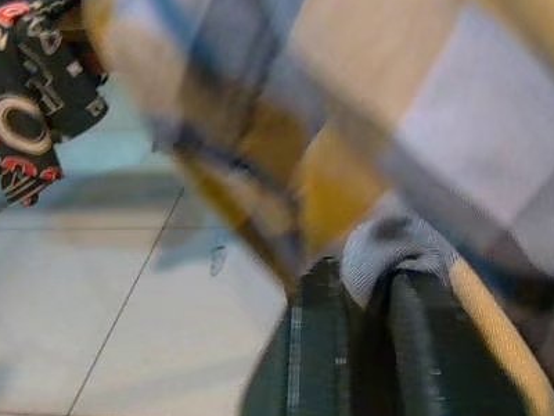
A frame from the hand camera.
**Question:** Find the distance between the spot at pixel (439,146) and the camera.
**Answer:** It's about 3.8 inches away.

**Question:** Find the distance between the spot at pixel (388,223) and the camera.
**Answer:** It's about 3.8 inches away.

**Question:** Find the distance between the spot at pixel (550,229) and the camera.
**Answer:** It's about 3.5 inches away.

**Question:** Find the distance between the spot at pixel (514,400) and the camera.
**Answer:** It's about 2.7 inches away.

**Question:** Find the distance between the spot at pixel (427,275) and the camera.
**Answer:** It's about 3.5 inches away.

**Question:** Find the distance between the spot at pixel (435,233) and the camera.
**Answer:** It's about 3.9 inches away.

